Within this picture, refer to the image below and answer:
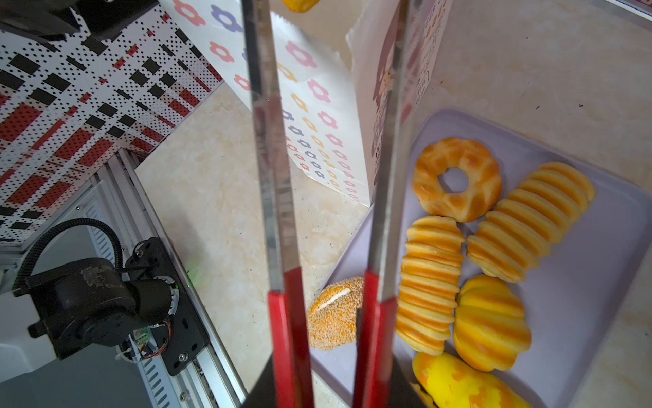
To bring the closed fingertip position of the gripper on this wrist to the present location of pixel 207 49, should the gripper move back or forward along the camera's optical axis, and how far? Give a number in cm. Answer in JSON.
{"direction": "forward", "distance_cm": 5.2}

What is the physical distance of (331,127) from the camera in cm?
15.5

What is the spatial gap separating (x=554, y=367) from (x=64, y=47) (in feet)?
2.428

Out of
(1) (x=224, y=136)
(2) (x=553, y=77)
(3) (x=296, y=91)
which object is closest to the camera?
(3) (x=296, y=91)

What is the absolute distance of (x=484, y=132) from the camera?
12.40 inches

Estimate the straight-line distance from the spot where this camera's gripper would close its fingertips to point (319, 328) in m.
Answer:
0.189

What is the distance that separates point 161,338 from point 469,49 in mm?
625

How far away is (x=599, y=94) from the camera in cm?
29.7

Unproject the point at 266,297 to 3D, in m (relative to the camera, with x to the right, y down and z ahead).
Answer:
(-0.095, 0.135, 0.336)

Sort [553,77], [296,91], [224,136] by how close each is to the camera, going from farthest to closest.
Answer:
[224,136]
[553,77]
[296,91]

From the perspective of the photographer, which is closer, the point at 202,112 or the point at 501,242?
the point at 501,242

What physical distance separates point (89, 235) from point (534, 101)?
0.775 m

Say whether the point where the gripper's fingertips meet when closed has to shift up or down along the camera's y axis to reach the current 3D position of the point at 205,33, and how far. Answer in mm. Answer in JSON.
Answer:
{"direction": "up", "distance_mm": 139}

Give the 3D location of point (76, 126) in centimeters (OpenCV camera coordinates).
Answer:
(-45.1, -12.0, 40.4)

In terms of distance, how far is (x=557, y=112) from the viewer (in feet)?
0.995

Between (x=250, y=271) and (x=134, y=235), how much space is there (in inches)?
9.69

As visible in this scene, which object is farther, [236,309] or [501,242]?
[236,309]

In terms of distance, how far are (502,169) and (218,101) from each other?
1.604 feet

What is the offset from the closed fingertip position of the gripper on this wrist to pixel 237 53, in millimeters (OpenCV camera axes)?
(-54, -131, 39)

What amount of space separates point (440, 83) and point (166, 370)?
578 mm

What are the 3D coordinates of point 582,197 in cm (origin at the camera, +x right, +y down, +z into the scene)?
(26.9, -0.1, 24.3)

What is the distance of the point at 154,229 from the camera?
16.23 inches

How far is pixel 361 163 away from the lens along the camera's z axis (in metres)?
0.187

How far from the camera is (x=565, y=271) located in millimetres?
261

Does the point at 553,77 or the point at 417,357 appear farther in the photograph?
the point at 553,77

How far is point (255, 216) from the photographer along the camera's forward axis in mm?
370

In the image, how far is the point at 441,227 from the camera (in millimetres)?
271
